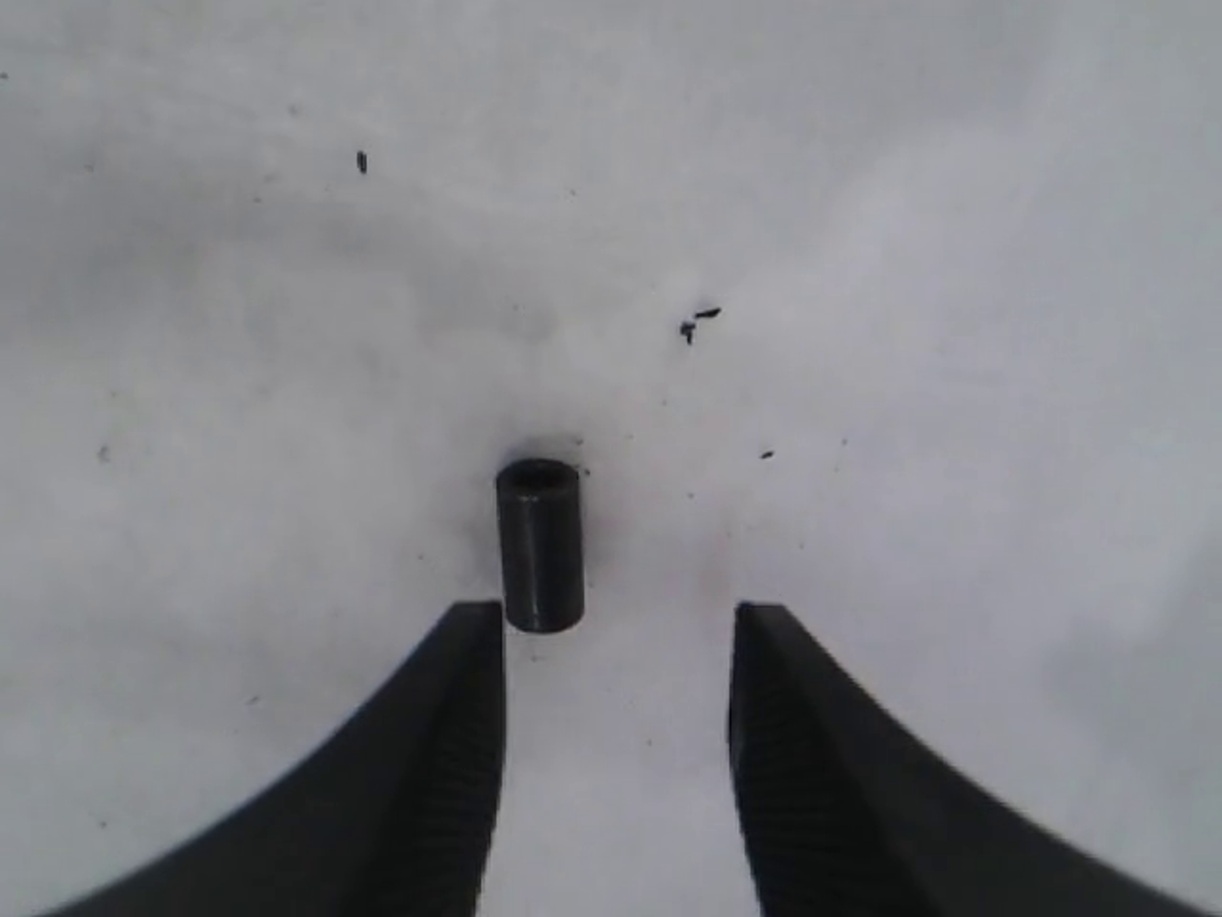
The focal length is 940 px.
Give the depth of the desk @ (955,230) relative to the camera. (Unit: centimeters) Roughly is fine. 22
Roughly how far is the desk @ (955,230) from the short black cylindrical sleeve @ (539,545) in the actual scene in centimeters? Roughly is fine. 12
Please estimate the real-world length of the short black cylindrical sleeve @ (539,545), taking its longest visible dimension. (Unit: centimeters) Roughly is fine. 4
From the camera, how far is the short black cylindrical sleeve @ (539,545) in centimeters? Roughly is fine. 19
